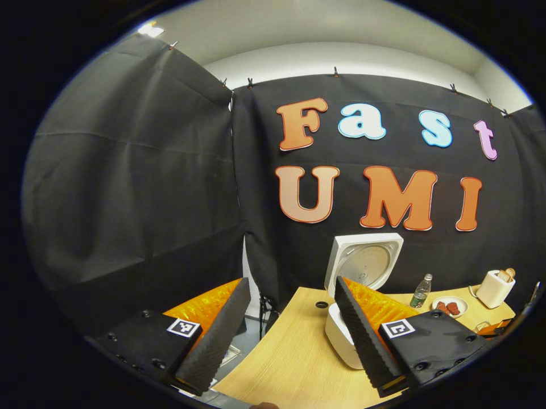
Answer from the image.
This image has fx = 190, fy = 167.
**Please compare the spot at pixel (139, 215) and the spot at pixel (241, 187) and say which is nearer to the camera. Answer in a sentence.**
Checking the spot at pixel (139, 215) against the spot at pixel (241, 187), the one with less depth is the spot at pixel (139, 215).

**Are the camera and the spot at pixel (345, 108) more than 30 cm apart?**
Yes

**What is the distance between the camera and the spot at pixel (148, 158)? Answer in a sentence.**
The depth at the spot at pixel (148, 158) is 48.4 cm.

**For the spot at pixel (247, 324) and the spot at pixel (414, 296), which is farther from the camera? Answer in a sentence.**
When the spot at pixel (247, 324) and the spot at pixel (414, 296) are compared by camera distance, the farther is the spot at pixel (247, 324).

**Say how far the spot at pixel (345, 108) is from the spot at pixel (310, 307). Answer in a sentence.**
The distance from the spot at pixel (345, 108) to the spot at pixel (310, 307) is 107.4 cm.

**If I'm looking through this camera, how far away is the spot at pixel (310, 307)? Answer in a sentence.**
The range from the camera to the spot at pixel (310, 307) is 66.1 cm.

